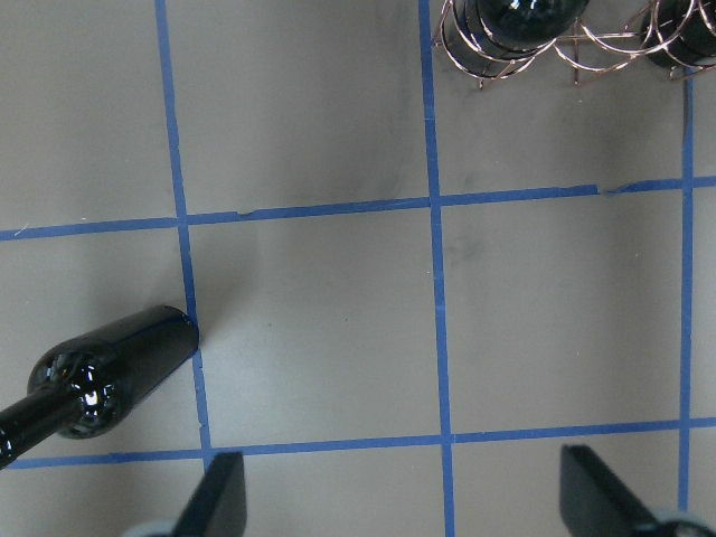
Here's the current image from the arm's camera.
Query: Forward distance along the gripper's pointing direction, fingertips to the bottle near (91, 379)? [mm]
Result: Approximately 190 millimeters.
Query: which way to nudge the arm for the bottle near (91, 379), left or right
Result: I'm going with left.
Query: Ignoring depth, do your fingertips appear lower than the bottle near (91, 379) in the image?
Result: Yes.
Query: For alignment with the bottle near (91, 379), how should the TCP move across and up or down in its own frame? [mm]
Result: It's 196 millimeters to the left and 35 millimeters down in the gripper's frame.
